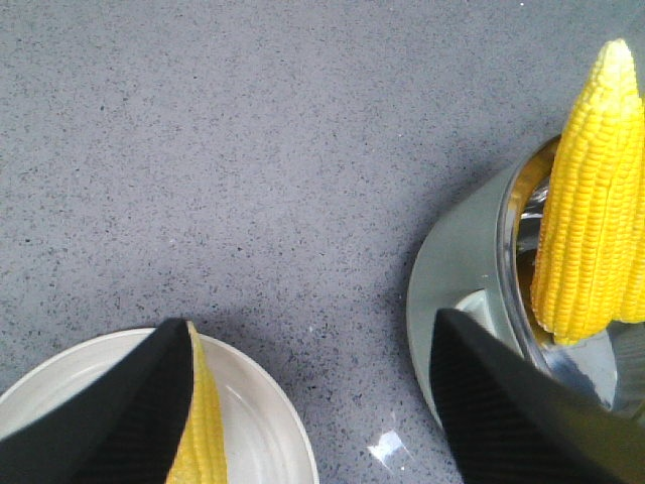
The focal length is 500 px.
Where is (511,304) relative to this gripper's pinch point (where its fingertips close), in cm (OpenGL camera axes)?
(10.1, -1.1, -13.3)

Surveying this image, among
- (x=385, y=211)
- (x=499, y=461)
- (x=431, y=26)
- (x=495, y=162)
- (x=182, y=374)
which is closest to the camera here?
(x=499, y=461)

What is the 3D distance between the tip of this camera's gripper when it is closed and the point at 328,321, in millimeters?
254

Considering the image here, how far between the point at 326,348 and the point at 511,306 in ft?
0.489

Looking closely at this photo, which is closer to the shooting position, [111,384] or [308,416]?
[111,384]

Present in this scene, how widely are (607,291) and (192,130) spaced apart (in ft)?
1.047

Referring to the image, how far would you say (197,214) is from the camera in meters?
0.380

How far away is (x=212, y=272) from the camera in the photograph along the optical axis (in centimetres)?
36.1

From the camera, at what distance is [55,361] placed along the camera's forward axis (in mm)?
293

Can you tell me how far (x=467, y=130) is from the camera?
1.579 ft

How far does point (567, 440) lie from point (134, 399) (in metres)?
0.064

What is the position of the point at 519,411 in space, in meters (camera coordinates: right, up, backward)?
(0.032, -0.029, -0.077)

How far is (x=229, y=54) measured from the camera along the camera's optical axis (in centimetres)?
45.7

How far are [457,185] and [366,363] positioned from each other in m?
0.184

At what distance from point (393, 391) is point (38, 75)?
14.40 inches

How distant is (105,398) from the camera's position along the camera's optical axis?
81 millimetres

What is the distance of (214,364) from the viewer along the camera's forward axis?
12.42 inches

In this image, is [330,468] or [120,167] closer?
[330,468]

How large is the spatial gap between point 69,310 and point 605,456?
322 mm

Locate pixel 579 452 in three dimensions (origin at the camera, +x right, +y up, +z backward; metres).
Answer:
(0.035, -0.030, -0.065)

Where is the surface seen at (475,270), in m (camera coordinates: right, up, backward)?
(0.088, -0.026, -0.269)

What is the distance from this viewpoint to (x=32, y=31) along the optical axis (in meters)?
0.415

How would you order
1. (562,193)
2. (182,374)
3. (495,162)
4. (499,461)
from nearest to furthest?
(499,461), (182,374), (562,193), (495,162)

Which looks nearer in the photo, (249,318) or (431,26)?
(249,318)

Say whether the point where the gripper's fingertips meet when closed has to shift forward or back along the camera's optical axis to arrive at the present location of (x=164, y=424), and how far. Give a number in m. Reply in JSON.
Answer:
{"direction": "back", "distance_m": 0.025}

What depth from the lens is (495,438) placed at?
85mm

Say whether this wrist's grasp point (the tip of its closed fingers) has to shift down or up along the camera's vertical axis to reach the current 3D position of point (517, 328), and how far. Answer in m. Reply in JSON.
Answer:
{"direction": "down", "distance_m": 0.022}
